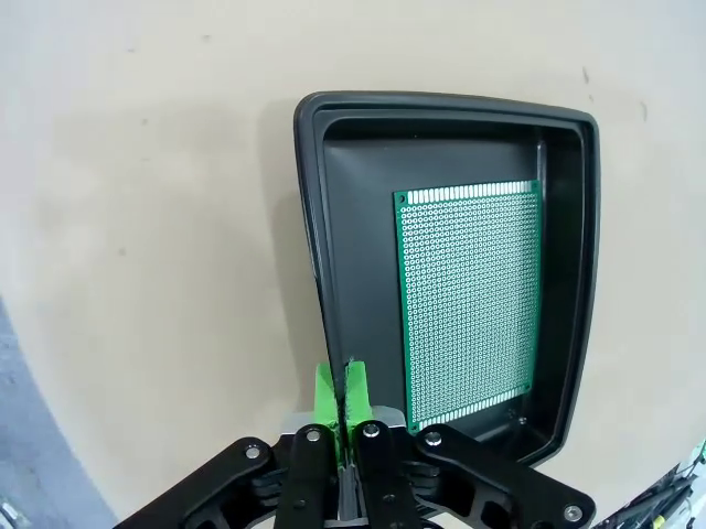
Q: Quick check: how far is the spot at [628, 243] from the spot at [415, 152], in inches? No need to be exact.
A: 6
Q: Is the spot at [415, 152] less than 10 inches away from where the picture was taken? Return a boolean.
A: True
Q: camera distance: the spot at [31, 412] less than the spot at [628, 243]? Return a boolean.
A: True
